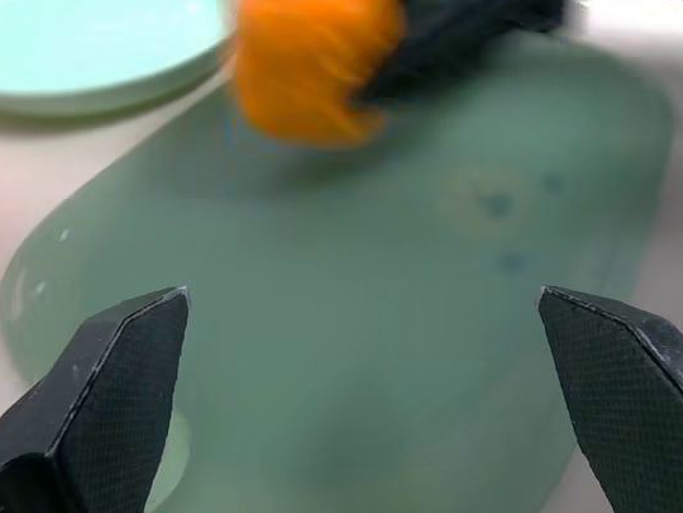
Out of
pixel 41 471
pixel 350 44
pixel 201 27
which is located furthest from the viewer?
pixel 201 27

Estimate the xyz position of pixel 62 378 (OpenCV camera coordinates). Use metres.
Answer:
(-0.037, 0.016, 0.064)

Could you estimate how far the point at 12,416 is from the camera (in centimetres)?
5.9

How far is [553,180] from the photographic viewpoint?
0.699ft

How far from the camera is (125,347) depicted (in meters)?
0.072

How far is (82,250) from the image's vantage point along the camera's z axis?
18.7 centimetres

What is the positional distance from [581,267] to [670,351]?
120 mm

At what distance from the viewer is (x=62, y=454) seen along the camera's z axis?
5.6 centimetres

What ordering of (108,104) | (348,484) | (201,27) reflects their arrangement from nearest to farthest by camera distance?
(348,484) < (108,104) < (201,27)

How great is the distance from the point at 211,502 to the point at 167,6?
0.302m

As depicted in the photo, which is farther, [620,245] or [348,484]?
[620,245]

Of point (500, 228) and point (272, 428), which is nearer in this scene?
point (272, 428)

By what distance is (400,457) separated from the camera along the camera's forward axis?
0.137 meters

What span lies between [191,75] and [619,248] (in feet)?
0.718

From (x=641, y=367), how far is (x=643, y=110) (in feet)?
0.716

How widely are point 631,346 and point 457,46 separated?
11.8 centimetres

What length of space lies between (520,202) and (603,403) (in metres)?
0.135

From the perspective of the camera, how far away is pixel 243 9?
6.68 inches

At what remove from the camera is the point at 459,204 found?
203 mm

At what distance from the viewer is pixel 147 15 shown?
30.8 centimetres

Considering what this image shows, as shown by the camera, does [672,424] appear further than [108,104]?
No

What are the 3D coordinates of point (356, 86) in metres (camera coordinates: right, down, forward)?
(0.005, -0.057, 0.169)

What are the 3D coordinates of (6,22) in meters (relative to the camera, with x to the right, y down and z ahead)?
(-0.208, -0.146, 0.299)
